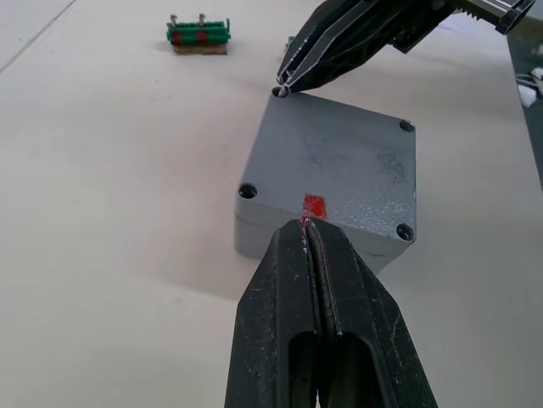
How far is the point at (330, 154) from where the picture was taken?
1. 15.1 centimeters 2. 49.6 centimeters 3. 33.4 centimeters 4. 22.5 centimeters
1.
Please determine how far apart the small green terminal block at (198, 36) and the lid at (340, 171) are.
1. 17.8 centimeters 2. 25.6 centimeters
1.
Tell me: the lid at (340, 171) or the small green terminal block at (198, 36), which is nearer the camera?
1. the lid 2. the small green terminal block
1.
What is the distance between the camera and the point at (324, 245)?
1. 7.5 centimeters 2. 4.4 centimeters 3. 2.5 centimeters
1.
